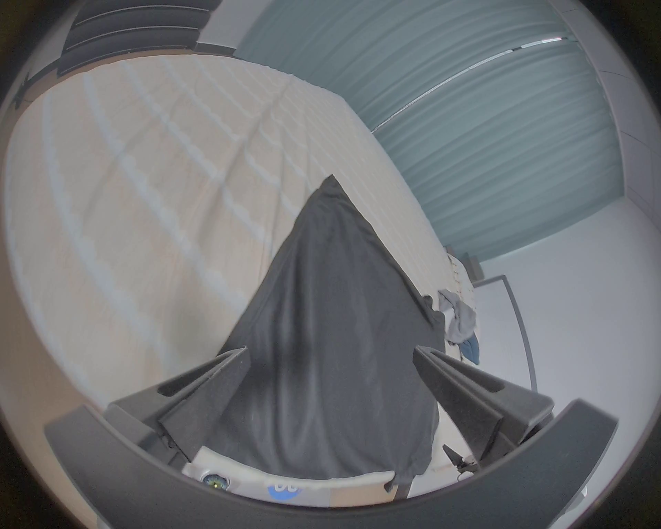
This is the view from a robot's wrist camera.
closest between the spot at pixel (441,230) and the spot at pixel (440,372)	the spot at pixel (440,372)
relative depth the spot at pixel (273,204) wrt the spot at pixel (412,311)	-18.5 cm
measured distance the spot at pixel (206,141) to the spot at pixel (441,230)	192.9 cm
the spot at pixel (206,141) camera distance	17.3 cm
